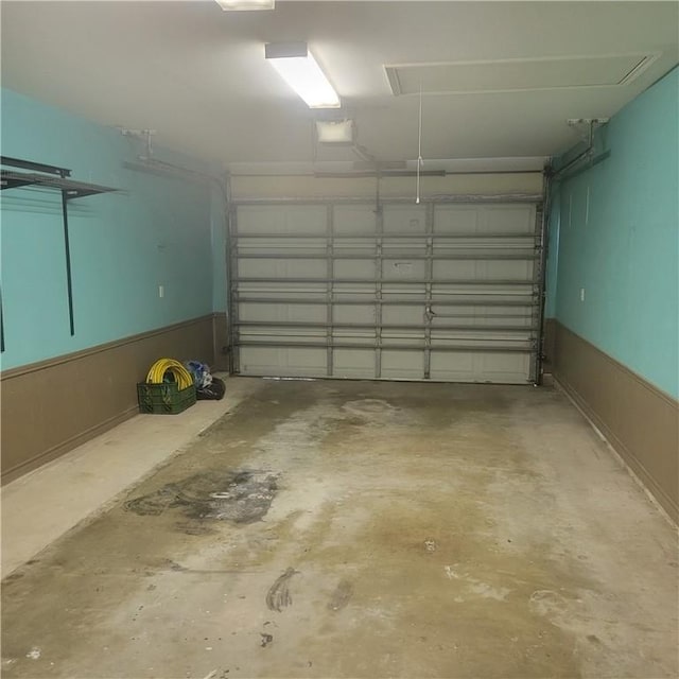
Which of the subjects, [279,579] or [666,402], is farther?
[666,402]

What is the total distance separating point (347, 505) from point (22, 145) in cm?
327

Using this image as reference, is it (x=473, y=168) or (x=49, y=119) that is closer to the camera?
(x=49, y=119)

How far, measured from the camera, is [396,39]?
2.92 meters

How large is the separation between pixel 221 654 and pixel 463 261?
569cm

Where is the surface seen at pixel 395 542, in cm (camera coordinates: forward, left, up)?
(309, -30, -108)

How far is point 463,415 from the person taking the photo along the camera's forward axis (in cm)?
564

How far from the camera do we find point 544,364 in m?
7.21

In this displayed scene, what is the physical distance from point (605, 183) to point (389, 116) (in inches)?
76.5

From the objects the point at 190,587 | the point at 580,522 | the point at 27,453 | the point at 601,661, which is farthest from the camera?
the point at 27,453

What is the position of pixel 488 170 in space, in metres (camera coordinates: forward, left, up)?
(6.91, -1.77, 2.01)

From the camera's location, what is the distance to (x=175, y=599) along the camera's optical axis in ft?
8.46

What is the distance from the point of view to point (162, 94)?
157 inches

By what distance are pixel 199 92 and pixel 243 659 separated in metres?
3.38

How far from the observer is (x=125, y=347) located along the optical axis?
5391 millimetres

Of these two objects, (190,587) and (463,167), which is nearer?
(190,587)

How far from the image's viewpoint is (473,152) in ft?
20.7

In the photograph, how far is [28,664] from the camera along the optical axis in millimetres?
2174

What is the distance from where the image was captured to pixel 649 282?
12.4 ft

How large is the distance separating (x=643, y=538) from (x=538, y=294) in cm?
429

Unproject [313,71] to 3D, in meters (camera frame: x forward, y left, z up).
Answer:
(3.28, 0.15, 1.51)

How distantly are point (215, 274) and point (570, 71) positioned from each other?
5.24 m

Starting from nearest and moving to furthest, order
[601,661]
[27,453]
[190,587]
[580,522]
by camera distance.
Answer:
[601,661]
[190,587]
[580,522]
[27,453]
